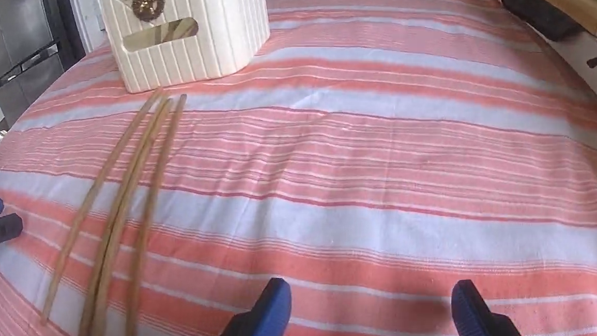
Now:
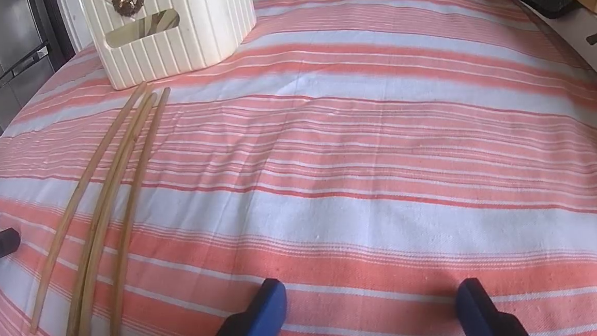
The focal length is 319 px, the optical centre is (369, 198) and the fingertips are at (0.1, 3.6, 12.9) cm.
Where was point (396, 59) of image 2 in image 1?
[405, 78]
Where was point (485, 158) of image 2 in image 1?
[487, 175]
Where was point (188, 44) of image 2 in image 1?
[205, 53]
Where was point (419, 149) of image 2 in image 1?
[427, 165]
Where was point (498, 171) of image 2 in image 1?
[499, 186]
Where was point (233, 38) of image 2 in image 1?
[248, 49]
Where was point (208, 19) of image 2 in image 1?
[226, 30]
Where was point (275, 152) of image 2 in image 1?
[292, 163]
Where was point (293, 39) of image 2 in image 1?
[307, 54]
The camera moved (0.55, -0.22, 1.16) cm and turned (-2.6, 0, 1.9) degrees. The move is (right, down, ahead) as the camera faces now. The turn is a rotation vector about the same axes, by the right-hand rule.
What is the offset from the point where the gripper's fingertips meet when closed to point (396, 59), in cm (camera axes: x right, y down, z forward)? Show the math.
In image 1: (405, 78)
Lens distortion: small
Corrected for the turn = (405, 78) rotated by (2.6, 0, -1.9) degrees = (401, 60)
Parallax in x = 401 - 396 = 5 px, too small to triangulate
Estimated depth ~ 23.3 cm
Right of the camera ~ 2.1 cm
Down from the camera ~ -10.9 cm
Offset = (right, down, depth) - fingertips = (2.1, -10.9, 23.3) - (0.1, 3.6, 12.9) = (2.0, -14.5, 10.4) cm
Between the fingers? no
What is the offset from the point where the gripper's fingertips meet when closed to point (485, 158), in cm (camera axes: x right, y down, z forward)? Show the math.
In image 1: (487, 175)
Lens distortion: small
Corrected for the turn = (487, 175) rotated by (2.6, 0, -1.9) degrees = (486, 156)
Parallax in y = 156 - 158 = -2 px, too small to triangulate
Estimated depth ~ 16.3 cm
Right of the camera ~ 6.2 cm
Down from the camera ~ -2.1 cm
Offset = (right, down, depth) - fingertips = (6.2, -2.1, 16.3) - (0.1, 3.6, 12.9) = (6.1, -5.7, 3.4) cm
Between the fingers? no
